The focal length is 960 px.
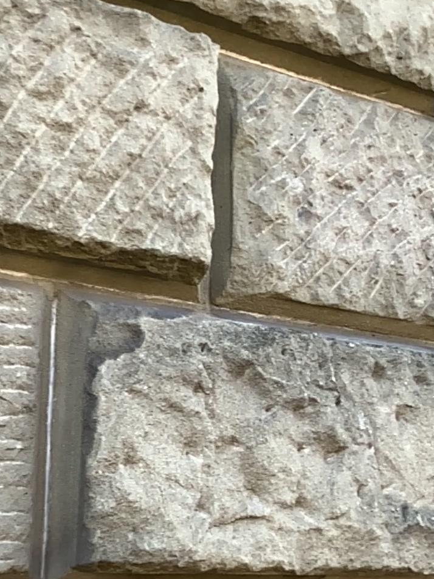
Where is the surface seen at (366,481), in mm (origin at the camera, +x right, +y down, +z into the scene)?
(268, 345, 1726)

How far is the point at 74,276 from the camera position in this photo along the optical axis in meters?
1.62

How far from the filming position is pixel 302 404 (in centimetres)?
169

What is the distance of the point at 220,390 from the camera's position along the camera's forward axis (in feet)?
5.22

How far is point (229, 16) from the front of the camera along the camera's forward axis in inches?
73.0

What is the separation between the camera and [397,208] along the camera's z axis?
6.57ft

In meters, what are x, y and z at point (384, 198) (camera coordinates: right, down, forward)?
(0.34, -0.18, 1.98)

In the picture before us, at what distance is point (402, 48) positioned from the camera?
209cm

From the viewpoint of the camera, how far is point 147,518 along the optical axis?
4.82 ft

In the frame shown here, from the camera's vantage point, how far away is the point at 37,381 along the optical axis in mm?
1544

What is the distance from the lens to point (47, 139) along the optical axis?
60.3 inches

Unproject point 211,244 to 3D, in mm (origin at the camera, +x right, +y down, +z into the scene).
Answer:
(-11, -79, 1733)
